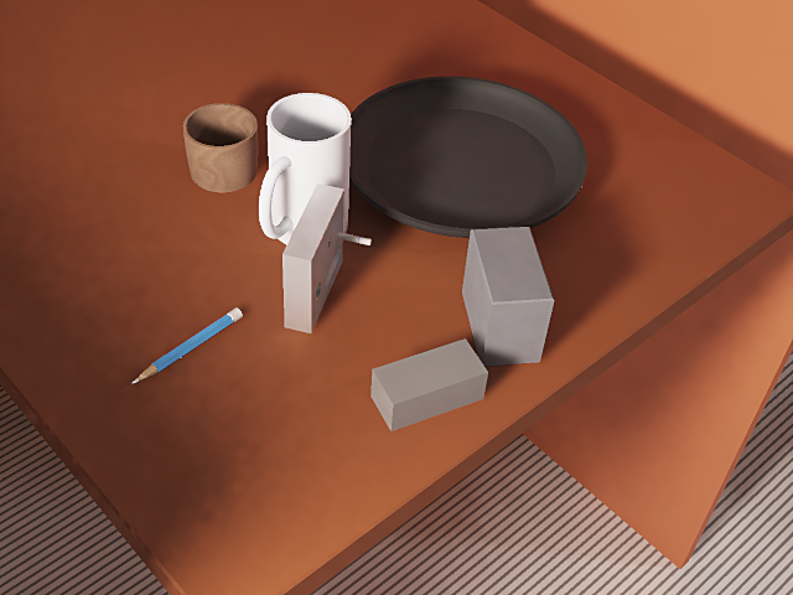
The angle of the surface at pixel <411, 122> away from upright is 89°.
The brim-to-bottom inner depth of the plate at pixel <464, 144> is 0.021 meters.
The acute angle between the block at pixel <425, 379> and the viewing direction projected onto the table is 61°.
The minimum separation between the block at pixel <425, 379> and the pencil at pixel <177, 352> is 0.128 meters.
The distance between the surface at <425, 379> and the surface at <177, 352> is 0.194 meters.
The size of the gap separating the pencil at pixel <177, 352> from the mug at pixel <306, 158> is 0.066 meters.
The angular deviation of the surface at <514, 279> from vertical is 90°.
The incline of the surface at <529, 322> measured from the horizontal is 90°.
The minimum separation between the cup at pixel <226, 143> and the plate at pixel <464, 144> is 0.074 meters.
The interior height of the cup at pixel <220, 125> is 0.047 meters.
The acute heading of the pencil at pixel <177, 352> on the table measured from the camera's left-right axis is 47°.
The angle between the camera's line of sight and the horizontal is 46°.
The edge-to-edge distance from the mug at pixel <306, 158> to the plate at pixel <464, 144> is 0.011 meters.
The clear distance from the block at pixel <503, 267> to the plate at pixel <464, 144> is 0.043 meters.
